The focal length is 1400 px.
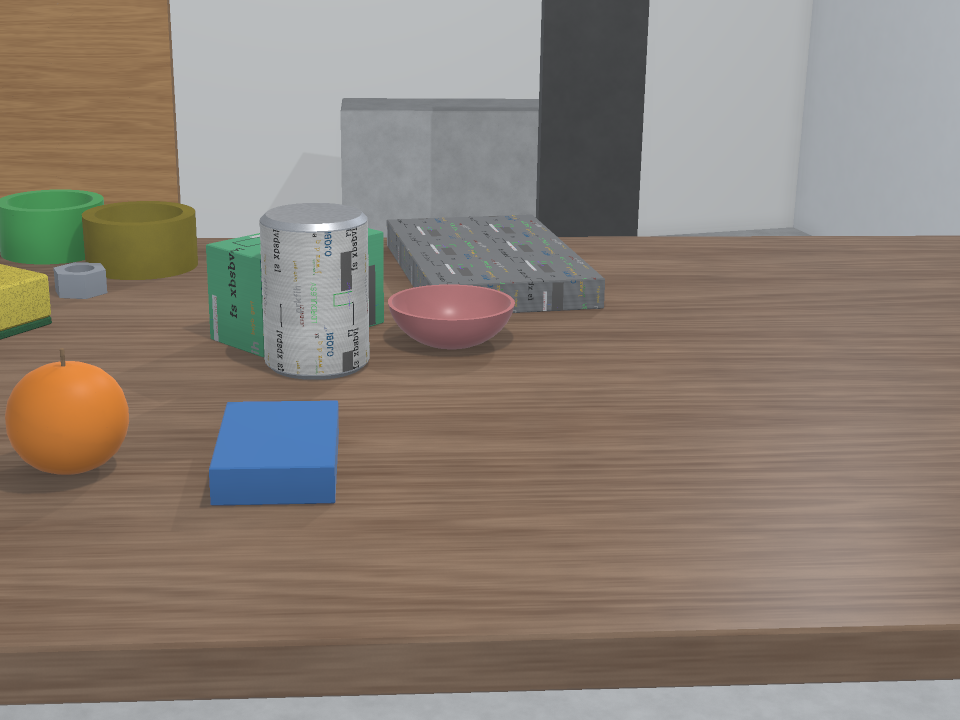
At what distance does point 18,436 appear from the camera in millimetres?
778

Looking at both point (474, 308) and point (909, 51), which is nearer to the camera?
point (474, 308)

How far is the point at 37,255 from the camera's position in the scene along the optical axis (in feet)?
4.08

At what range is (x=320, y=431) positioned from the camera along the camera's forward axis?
0.81 meters

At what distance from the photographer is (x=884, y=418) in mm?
911

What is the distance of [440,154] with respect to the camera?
4.21 meters

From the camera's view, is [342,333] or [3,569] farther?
[342,333]

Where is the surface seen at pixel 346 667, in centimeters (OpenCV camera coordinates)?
(-6.1, 14.0, 63.8)

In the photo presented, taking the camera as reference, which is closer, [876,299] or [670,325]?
[670,325]

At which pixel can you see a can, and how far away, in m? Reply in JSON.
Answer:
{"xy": [315, 290], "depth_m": 0.942}

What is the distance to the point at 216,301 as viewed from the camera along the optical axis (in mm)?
1031

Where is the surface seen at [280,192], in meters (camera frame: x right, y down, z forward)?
(-0.679, -0.570, 4.758)

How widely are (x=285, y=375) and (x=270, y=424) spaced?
0.15 m

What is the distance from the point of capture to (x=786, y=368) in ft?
3.29

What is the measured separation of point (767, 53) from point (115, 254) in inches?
169.64

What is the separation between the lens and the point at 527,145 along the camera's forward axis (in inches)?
166.25

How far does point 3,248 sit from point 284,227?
1.450 feet

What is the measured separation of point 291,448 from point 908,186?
13.841ft
